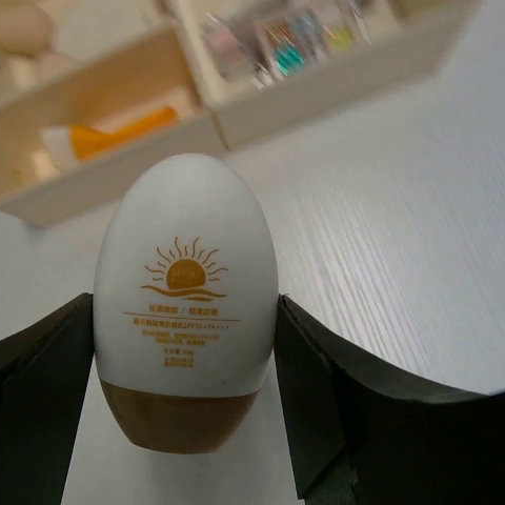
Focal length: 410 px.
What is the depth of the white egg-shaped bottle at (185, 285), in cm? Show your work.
Real size ≈ 9.4 cm
Opposite edges: (185, 155), (185, 452)
Apparent size = 452 - 155 = 297 px
Distance = focal length · real size / apparent size = 410 · 9.4 / 297 = 13.0 cm
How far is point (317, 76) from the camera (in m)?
0.266
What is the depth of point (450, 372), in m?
0.265
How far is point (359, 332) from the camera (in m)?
0.282
